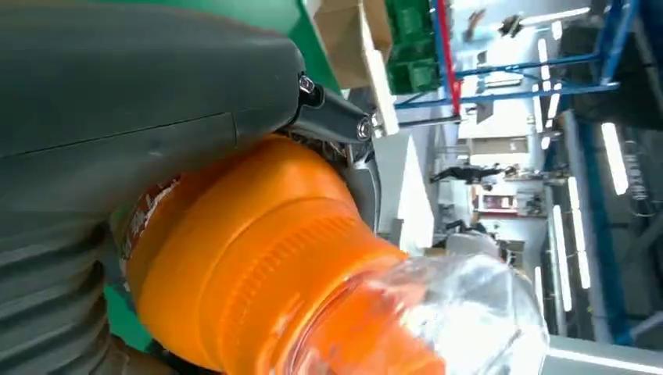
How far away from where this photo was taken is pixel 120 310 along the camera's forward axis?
353mm

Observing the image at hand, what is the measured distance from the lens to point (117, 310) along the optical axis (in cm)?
35.1

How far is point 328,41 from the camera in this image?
810 mm
